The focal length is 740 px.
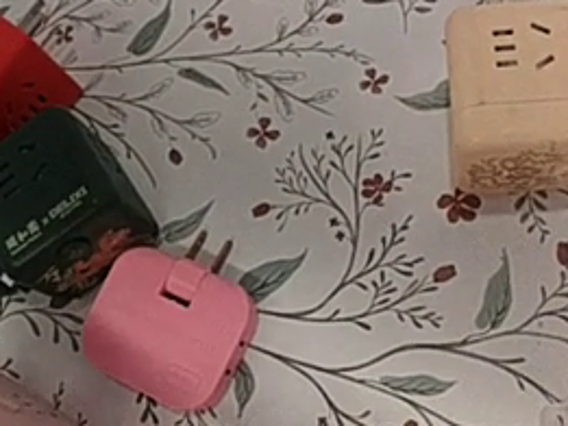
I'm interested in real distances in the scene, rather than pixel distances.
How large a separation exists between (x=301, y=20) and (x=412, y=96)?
0.07m

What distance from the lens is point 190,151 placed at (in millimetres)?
337

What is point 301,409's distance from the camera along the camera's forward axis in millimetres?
293

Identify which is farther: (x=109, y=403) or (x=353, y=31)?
(x=353, y=31)

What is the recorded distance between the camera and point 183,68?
351mm

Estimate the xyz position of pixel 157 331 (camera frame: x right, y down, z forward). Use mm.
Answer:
(-50, 49, 297)

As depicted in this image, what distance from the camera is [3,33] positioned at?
309mm

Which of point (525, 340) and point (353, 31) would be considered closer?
point (525, 340)

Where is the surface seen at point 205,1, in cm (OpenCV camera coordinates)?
(-3.8, -10.6, 36.1)

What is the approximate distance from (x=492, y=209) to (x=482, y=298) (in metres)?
0.04

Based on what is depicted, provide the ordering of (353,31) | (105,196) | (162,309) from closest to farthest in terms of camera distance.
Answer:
1. (105,196)
2. (162,309)
3. (353,31)

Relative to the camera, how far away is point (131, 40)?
0.36 metres

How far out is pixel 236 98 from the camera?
34.0 cm

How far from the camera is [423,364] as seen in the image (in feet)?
0.95

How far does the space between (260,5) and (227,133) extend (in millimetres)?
68

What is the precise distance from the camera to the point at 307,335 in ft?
0.99

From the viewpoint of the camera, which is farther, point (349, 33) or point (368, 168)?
point (349, 33)

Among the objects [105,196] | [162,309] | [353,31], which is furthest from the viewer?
[353,31]

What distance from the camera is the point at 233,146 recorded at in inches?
13.11

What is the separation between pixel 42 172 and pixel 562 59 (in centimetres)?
20.2

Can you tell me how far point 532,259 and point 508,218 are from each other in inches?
0.78

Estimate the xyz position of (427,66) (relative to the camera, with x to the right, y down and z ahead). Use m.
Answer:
(0.065, -0.063, 0.324)

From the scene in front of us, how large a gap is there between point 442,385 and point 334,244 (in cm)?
7.4
